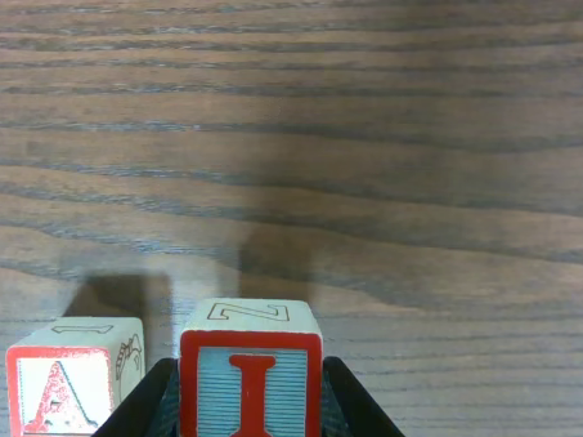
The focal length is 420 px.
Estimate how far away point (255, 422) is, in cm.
8.2
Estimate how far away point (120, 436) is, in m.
0.06
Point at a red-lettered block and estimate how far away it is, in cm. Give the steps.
Location: (251, 339)
Endpoints: (180, 381), (321, 381)
Apparent size = 321 - 180 = 141 px
Real size: about 2.8 cm
Depth = focal length * real size / apparent size = 420 * 2.8 / 141 = 8.3 cm
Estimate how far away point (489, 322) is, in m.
0.14
